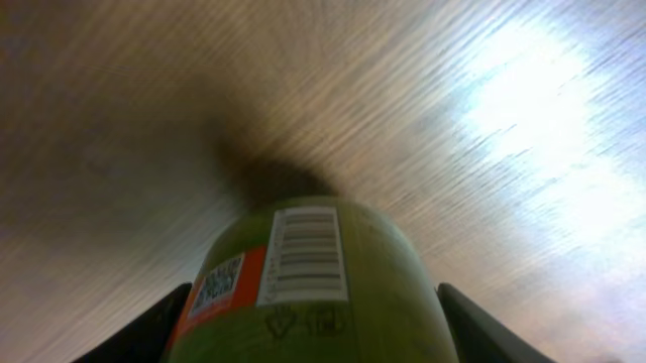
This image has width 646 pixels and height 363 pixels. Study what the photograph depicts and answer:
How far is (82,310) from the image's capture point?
0.129m

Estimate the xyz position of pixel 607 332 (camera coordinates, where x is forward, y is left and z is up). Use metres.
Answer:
(0.166, -0.147, -0.078)

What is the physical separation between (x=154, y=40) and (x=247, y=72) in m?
0.024

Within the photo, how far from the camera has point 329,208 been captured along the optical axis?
0.278 feet

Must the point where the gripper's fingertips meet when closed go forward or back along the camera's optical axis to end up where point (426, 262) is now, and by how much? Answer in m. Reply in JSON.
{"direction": "forward", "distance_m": 0.036}

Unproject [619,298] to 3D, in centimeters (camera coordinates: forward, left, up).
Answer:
(15.3, -14.1, -5.6)

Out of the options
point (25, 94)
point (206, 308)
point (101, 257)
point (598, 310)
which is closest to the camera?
point (206, 308)

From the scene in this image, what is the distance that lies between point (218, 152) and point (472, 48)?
7.9 centimetres

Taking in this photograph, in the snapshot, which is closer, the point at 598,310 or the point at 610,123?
the point at 610,123

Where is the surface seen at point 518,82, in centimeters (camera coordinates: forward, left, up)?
(9.6, -5.9, 2.9)

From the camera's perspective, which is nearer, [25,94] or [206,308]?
[206,308]

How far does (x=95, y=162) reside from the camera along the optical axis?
9.8cm

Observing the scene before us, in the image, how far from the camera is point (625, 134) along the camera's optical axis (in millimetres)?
108

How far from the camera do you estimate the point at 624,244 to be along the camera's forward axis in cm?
13.5

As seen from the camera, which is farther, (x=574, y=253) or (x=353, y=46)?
(x=574, y=253)

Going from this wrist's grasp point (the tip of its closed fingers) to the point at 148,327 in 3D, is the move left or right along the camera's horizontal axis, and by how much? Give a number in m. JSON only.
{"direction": "left", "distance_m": 0.035}

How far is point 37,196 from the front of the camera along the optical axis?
4.03 inches

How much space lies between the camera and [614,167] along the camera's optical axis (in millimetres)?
115

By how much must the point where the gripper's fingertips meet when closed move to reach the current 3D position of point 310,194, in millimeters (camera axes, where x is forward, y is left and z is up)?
(15, 3, 30)

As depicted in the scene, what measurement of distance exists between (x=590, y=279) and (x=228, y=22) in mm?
178

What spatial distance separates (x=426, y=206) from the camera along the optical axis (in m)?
0.117

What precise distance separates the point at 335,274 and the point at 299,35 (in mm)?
61

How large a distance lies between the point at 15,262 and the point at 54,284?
14 mm

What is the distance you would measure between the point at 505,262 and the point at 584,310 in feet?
0.202

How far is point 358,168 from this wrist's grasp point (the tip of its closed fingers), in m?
0.042

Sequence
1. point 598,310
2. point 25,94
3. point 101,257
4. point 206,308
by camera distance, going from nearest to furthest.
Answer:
point 206,308
point 25,94
point 101,257
point 598,310

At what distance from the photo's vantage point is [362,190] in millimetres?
111
